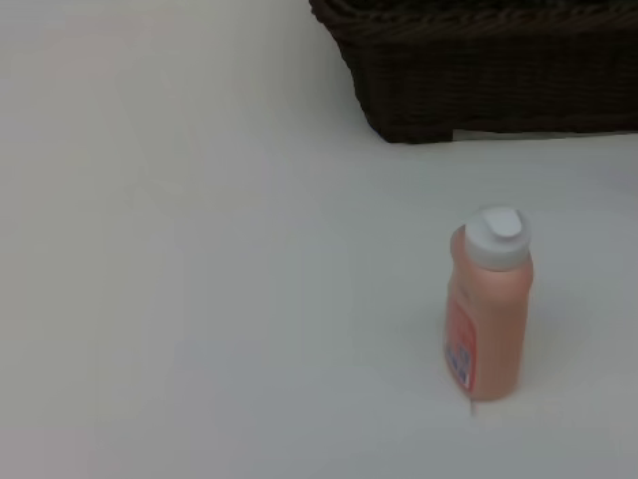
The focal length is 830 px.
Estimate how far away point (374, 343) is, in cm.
44.2
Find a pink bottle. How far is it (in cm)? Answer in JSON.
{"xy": [491, 281], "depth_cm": 35.7}
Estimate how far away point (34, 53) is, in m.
0.58
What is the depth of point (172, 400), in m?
0.42
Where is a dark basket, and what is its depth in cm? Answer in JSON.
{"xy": [442, 63], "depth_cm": 47.2}
